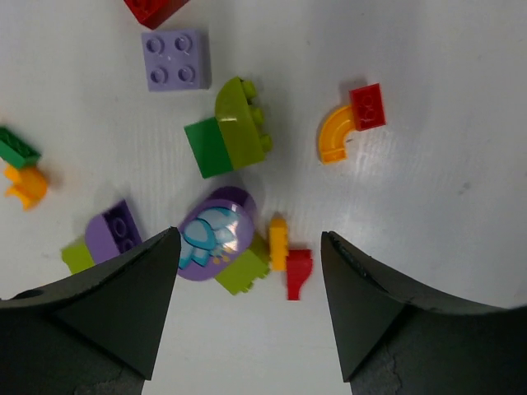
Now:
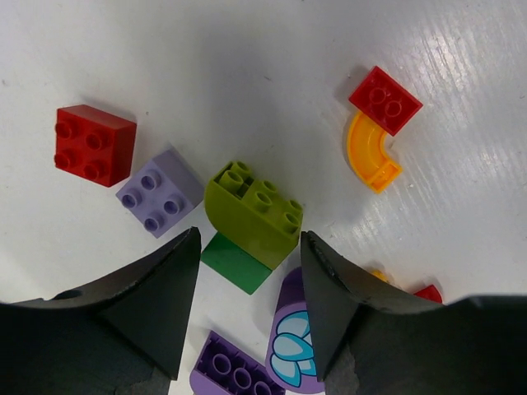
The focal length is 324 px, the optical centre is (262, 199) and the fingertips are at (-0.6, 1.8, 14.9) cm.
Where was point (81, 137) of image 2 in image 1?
out of view
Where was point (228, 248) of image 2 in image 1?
[215, 136]
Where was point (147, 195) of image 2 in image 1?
[170, 52]
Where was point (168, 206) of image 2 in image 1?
[180, 72]
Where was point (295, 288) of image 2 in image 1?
[232, 192]
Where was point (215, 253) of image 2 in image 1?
[201, 135]
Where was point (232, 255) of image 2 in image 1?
[214, 144]
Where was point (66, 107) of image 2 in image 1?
out of view
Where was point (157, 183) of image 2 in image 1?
[187, 49]
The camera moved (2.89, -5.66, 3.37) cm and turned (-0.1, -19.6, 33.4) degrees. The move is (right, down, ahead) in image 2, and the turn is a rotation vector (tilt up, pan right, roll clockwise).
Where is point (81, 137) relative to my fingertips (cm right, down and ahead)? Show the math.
In image 1: out of view, so can't triangulate
Depth ≈ 15.6 cm
Right of the camera = (x - centre x) · depth / focal length = (81 - 262) · 15.6 / 324 = -8.7 cm
Down from the camera = (y - centre y) · depth / focal length = (137 - 199) · 15.6 / 324 = -3.0 cm
Offset = (right, down, depth) - fingertips = (-8.7, -3.0, 15.6) - (-0.6, 1.8, 14.9) = (-8.1, -4.8, 0.7) cm
Between the fingers? no
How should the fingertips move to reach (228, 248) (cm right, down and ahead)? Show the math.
In image 1: (215, 136)
Lens distortion: small
Corrected for the turn = (215, 136) rotated by (0.1, 19.6, -33.4) degrees = (293, 141)
Disparity in y = 141 - 248 = -107 px
Pixels from centre = 141 - 199 = -58 px
Depth = (focal length · move down - pixels from centre · move ahead) / disparity = (324 · (-5.66) - (-58) · 3.37) / (-107) = (-1833.84 - (-195.46)) / (-107) = -1638.38 / (-107) = 15.3 cm
Right of the camera = (x - centre x) · depth / focal length = (228 - 262) · 15.3 / 324 = -1.6 cm
Down from the camera = (y - centre y) · depth / focal length = (248 - 199) · 15.3 / 324 = 2.3 cm
Offset = (right, down, depth) - fingertips = (-1.6, 2.3, 15.3) - (-0.6, 1.8, 14.9) = (-1.0, 0.5, 0.4) cm
Between the fingers? yes
